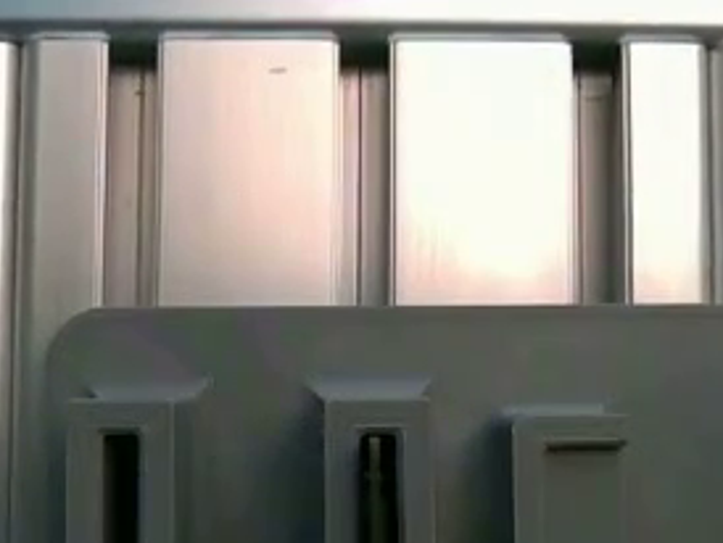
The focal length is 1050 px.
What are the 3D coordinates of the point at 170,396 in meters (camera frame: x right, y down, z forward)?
(-0.030, 0.020, 0.161)

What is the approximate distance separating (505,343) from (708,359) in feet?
0.11

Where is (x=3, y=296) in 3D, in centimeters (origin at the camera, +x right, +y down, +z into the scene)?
(-6.0, 0.4, 17.1)

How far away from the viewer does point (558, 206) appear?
0.18m

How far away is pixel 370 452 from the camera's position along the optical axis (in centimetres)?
15.1

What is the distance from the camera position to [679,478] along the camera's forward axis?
6.71 inches

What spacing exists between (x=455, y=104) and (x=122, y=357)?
0.07 m

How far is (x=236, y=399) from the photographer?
0.17 m

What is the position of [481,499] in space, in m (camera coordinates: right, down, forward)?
(0.019, 0.036, 0.167)

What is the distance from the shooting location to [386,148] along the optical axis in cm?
18.2

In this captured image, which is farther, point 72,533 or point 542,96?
point 542,96

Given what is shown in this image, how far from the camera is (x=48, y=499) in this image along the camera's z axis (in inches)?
6.59

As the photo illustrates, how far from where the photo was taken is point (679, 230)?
181 mm

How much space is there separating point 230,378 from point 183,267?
2.1cm

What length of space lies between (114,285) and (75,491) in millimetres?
42

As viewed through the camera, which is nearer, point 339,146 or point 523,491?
point 523,491

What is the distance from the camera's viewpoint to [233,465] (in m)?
0.17

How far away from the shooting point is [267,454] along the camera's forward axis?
0.17 m

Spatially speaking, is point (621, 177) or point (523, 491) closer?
point (523, 491)
